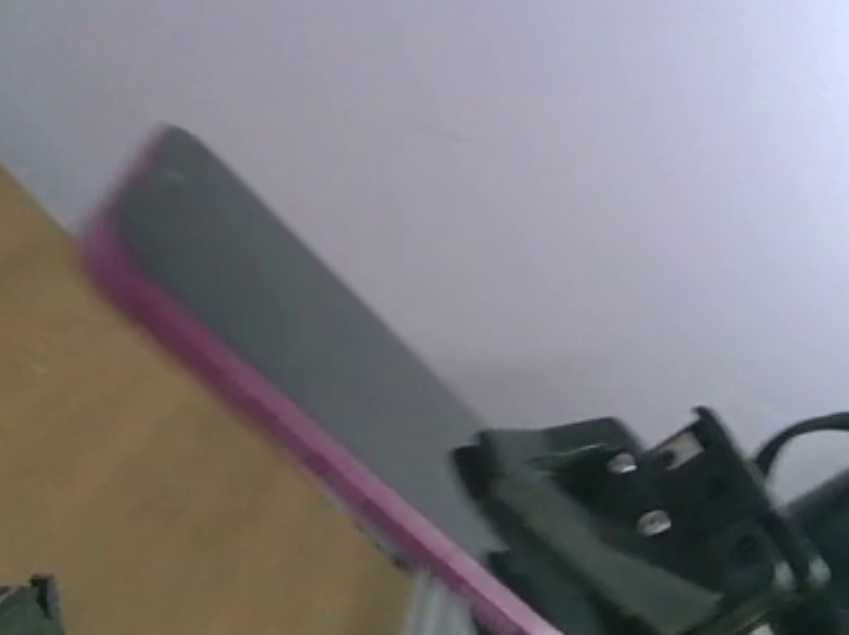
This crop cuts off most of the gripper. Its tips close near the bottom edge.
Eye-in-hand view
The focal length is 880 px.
gripper cam: up or down to line up with the purple phone?
Answer:
up
fingertips to the purple phone, forward component along the tool axis only? Use inches.
Answer:
3.0 in
For alignment with the purple phone, what lateral step should the arm take? Use inches.
Answer:
left 1.8 in
